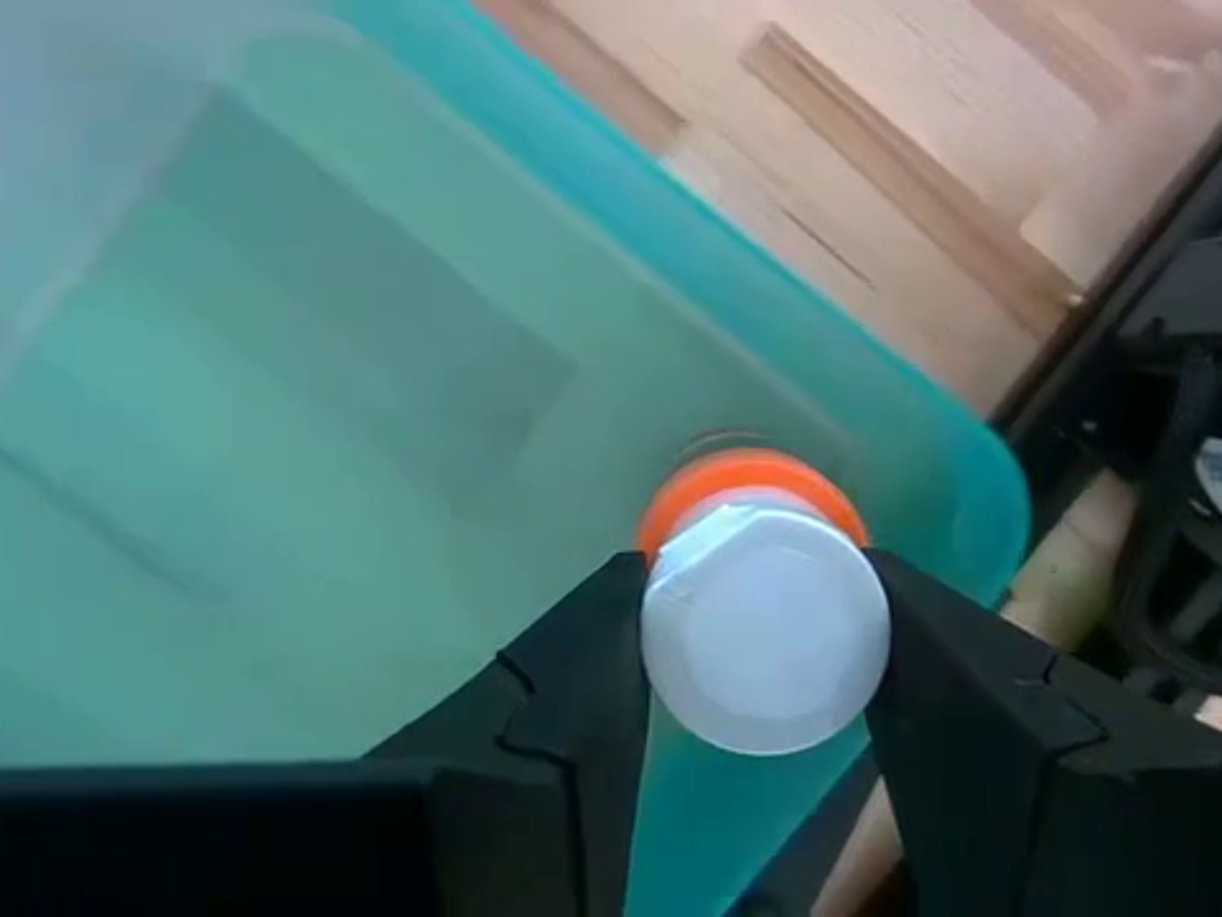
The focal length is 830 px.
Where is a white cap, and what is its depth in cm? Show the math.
Position in the image: (765, 640)
Edges: (766, 497), (766, 755)
Apparent size = 755 - 497 = 258 px
Actual size ≈ 2.8 cm
Distance = focal length × actual size / apparent size = 830 × 2.8 / 258 = 9.0 cm
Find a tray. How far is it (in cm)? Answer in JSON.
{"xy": [266, 434], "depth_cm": 18.7}
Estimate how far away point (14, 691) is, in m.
0.189
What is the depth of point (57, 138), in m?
0.178
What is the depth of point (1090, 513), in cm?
19.9
